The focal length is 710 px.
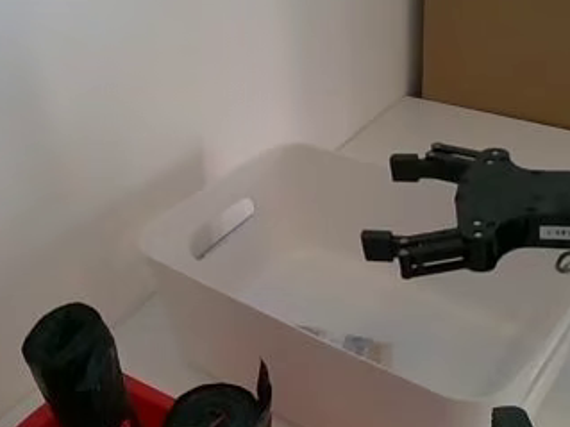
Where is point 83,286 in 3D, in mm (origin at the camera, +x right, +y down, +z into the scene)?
(-165, 60, 588)

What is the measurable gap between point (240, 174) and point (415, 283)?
18.0cm

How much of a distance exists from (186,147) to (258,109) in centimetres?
10.6

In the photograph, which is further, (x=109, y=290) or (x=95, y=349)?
(x=109, y=290)

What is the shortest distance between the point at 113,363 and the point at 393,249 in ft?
0.55

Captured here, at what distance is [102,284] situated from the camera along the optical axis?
606 millimetres

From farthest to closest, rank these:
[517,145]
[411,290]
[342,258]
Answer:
[517,145] > [342,258] > [411,290]

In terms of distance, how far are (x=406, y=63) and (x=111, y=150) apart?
0.51m

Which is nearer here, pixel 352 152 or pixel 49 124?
pixel 49 124

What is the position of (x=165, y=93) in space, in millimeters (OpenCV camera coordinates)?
(-101, -102, 605)

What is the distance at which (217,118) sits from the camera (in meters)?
0.67

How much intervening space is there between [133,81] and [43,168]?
4.04 inches

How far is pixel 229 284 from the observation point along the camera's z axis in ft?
2.06

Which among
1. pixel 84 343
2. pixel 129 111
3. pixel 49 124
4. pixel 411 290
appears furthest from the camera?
pixel 411 290

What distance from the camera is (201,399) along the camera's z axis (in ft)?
1.10

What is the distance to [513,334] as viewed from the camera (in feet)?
1.86

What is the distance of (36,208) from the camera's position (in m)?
0.53

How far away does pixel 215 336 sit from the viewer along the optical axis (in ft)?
1.70

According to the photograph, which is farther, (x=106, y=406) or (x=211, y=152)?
(x=211, y=152)

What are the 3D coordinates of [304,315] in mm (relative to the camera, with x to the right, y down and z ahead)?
(17, 88, 613)

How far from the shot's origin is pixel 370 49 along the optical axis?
86.7 cm

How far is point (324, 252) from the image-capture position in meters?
0.67

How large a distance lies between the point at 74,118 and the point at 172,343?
205 mm
